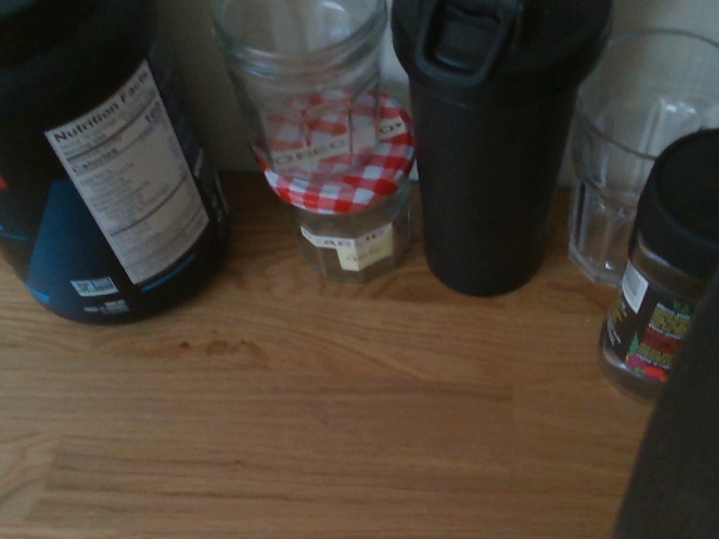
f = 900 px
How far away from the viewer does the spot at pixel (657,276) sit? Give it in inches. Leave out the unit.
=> 15.1
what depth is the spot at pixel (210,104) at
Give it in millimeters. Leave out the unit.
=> 533
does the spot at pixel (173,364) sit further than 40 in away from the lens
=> no
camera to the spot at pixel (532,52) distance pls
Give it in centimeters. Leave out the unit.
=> 35.1
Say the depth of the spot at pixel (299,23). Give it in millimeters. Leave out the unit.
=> 412
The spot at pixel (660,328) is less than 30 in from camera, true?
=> yes
